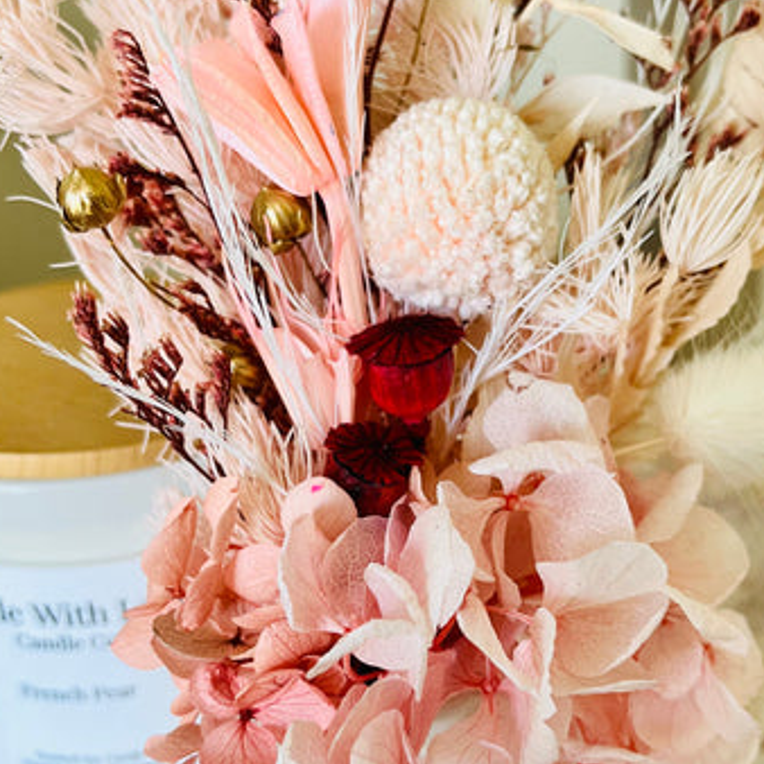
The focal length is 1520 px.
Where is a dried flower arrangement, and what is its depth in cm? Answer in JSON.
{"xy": [421, 270], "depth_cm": 24.0}
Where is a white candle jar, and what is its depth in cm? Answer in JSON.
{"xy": [28, 561], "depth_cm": 34.5}
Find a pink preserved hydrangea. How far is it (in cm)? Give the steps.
Pixel: (459, 652)
Edges: (129, 652), (749, 634)
Span in the image = √((749 - 129)² + (652 - 634)²) = 620 px
Real span ≈ 10.4 cm
Depth = focal length × real span / span in the image = 1520 × 10.4 / 620 = 25.5 cm
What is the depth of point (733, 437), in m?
0.272
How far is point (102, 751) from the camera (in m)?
0.368
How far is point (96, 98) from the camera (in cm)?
26.0
